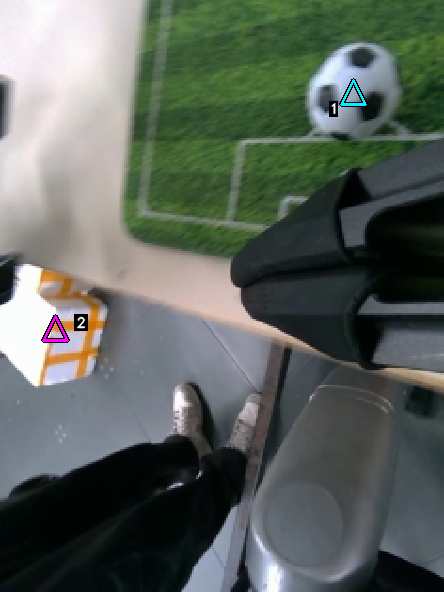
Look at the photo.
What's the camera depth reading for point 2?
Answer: 95.1 centimeters
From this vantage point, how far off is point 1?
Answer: 10.0 centimeters
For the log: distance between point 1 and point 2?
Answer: 98.0 centimeters
